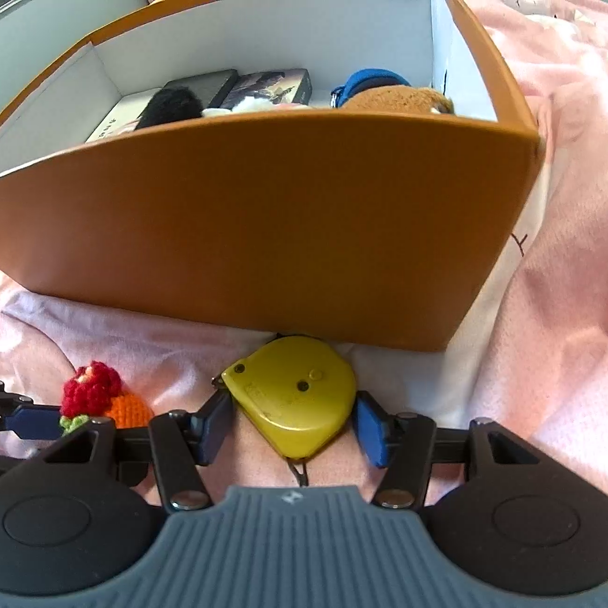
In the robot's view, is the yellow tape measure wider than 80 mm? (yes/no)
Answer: No
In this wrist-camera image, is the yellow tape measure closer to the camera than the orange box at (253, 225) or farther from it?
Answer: Farther
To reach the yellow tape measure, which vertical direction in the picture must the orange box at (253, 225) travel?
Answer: Down
